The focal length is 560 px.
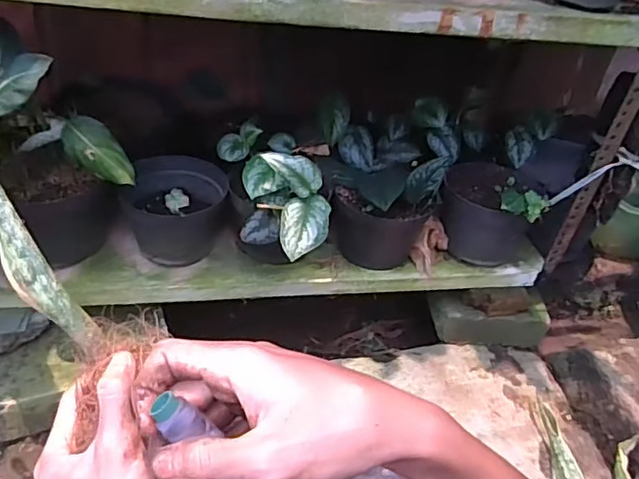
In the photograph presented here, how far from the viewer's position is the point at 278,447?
238mm

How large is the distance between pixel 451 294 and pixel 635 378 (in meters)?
0.409

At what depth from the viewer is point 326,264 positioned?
985 millimetres

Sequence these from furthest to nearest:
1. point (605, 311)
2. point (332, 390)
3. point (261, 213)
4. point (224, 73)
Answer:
point (605, 311) > point (224, 73) > point (261, 213) > point (332, 390)

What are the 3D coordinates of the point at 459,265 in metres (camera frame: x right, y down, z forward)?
(0.257, 0.047, 1.021)

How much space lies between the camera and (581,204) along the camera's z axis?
948 millimetres

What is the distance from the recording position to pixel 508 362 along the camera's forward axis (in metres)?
1.054

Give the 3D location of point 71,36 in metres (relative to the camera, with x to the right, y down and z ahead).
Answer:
(-0.475, -0.388, 1.065)

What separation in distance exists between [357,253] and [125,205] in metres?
0.402

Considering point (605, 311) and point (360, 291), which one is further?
point (605, 311)

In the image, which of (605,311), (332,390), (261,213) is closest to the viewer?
(332,390)

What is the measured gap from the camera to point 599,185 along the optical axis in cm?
91.7

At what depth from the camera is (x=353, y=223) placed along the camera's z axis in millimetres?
943

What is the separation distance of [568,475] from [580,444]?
0.353 feet

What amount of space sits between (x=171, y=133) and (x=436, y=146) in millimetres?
479

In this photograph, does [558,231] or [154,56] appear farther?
[154,56]

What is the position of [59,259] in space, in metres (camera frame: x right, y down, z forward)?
(-0.412, 0.032, 0.879)

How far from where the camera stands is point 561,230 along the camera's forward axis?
3.251 feet

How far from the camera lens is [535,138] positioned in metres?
1.022

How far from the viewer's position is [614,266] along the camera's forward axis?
1.376 m

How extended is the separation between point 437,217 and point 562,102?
0.572 metres

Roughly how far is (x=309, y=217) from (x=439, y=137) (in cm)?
39.4

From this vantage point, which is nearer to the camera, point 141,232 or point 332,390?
point 332,390
